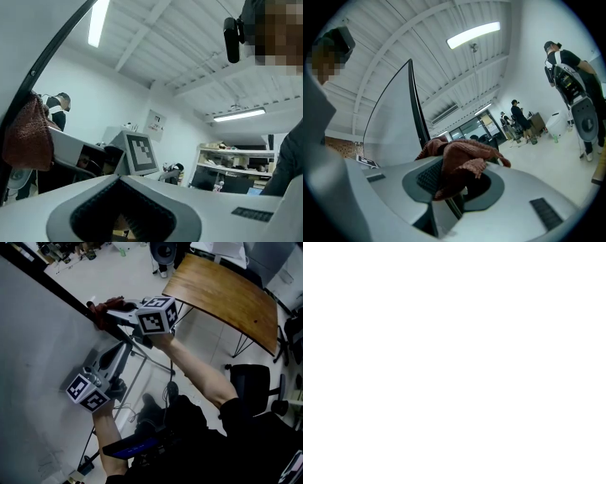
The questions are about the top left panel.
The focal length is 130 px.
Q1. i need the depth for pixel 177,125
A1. 3.12m.

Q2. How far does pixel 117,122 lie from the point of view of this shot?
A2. 2.44m.

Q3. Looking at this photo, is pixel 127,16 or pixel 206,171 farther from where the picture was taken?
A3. Pixel 206,171.

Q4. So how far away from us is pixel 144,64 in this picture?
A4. 2.48m.

